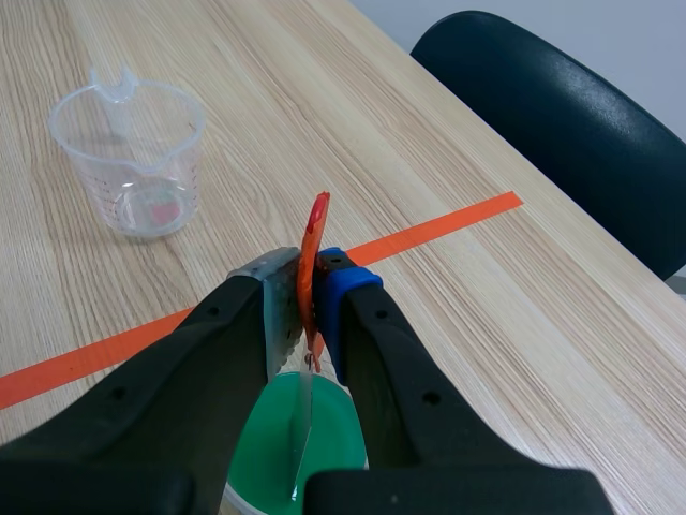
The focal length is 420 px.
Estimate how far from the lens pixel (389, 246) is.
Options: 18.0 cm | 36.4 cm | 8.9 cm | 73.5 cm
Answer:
36.4 cm
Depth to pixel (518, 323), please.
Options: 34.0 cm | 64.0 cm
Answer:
34.0 cm
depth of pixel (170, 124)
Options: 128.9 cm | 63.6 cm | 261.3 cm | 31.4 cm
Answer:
31.4 cm
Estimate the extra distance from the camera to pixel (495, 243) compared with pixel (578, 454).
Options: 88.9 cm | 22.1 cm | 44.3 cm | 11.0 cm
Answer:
11.0 cm
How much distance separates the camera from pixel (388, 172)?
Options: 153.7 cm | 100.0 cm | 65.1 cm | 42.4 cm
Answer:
42.4 cm
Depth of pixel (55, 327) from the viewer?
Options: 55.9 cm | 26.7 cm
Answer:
26.7 cm
